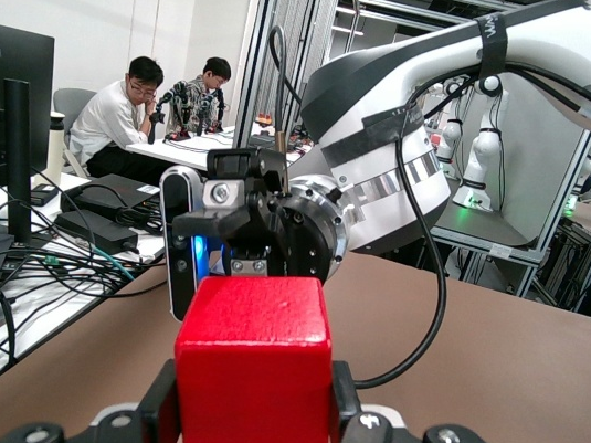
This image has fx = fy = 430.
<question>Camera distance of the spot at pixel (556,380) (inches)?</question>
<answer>That's 34.3 in.</answer>
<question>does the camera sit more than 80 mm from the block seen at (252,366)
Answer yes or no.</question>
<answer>Yes</answer>
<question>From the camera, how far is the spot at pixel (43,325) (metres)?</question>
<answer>About 0.667 m.</answer>
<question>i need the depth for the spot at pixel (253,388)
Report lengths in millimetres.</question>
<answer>Close to 134 mm.</answer>
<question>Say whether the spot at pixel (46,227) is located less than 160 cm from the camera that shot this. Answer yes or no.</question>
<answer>Yes</answer>
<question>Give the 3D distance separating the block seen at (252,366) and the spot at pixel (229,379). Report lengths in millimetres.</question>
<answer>That's roughly 9 mm.</answer>
